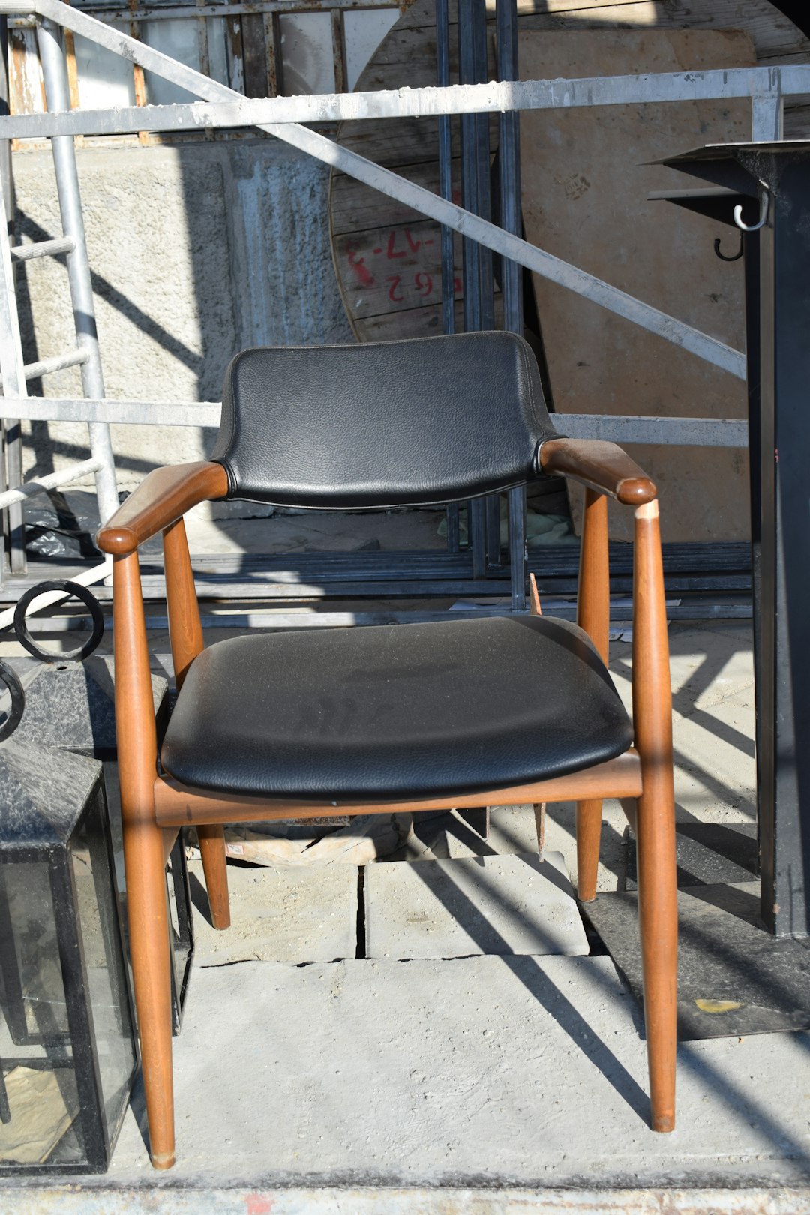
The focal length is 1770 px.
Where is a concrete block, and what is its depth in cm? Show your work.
Location: (472, 907)
Endpoints: (367, 909), (576, 907)
Size in the image = sqrt((576 - 367)**2 + (909 - 907)**2) = 209 px
Actual size ~ 26.5 cm
Distance from the camera = focal length * actual size / size in the image = 1770 * 26.5 / 209 = 224.4 cm
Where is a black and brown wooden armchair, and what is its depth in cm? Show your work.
Location: (390, 673)
Endpoints: (166, 1165), (427, 339)
Size in the image = sqrt((427 - 166)**2 + (1165 - 339)**2) = 866 px
Actual size ~ 89.1 cm
Distance from the camera = focal length * actual size / size in the image = 1770 * 89.1 / 866 = 182.1 cm
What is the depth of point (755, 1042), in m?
1.94
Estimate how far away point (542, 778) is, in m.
1.70
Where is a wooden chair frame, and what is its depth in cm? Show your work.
Location: (214, 809)
Endpoints: (123, 773), (669, 730)
Size in the image = sqrt((669 - 123)**2 + (773 - 730)**2) = 548 px
Actual size ~ 54.7 cm
Distance from the camera = focal length * actual size / size in the image = 1770 * 54.7 / 548 = 176.7 cm
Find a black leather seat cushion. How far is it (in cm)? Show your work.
Location: (395, 709)
Endpoints: (169, 723), (617, 697)
Size in the image = sqrt((617 - 169)**2 + (723 - 697)**2) = 449 px
Actual size ~ 45.2 cm
Distance from the camera = focal length * actual size / size in the image = 1770 * 45.2 / 449 = 178.2 cm
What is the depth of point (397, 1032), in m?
2.00
